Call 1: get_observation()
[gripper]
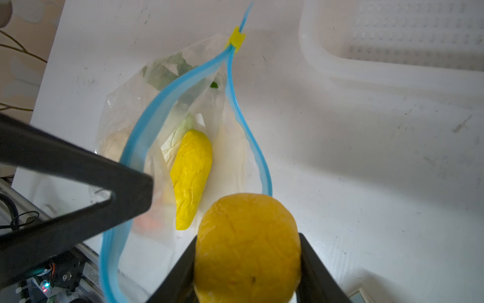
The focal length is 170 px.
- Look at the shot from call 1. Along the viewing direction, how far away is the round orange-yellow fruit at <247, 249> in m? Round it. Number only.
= 0.07
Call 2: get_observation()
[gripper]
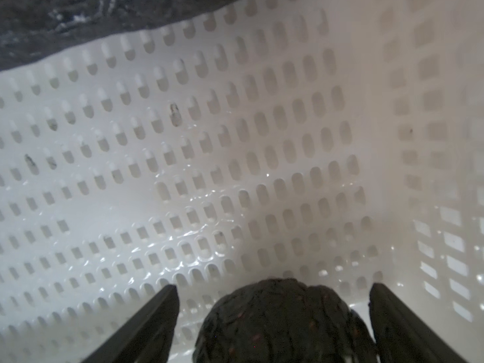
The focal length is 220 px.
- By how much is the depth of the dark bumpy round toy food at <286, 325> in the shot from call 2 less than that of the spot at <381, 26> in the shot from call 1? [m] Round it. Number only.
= 0.13
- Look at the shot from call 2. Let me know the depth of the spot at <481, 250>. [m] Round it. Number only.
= 0.07
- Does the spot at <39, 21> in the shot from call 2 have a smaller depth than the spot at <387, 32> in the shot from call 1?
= yes
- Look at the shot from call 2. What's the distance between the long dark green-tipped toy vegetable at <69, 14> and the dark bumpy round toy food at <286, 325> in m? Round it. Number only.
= 0.12
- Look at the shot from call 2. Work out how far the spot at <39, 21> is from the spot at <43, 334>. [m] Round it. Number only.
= 0.16
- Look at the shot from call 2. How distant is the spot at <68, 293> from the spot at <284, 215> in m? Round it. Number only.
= 0.13
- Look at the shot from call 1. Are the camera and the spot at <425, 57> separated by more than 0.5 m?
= no
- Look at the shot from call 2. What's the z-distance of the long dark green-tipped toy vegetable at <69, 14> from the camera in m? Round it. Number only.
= 0.08
